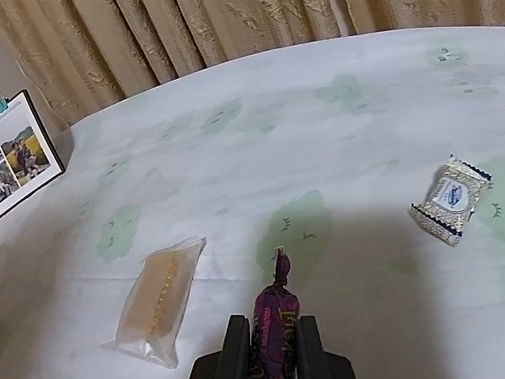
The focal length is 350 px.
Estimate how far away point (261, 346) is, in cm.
11.1
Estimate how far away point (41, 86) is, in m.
0.98
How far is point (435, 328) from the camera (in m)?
0.13
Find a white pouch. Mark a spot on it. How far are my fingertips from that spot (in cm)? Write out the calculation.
Where the fingertips would meet: at (274, 332), depth: about 12.9 cm
White pouch: at (156, 301), depth: about 17.3 cm
Forward = object depth - fingertip depth = 17.3 - 12.9 = 4.4 cm
Right of the fingertips: about -6.0 cm
Down from the fingertips: about -0.2 cm
Distance = sqrt(forward^2 + right^2 + down^2) = sqrt(4.4^2 + (-6.0)^2 + (-0.2)^2) = 7.4 cm
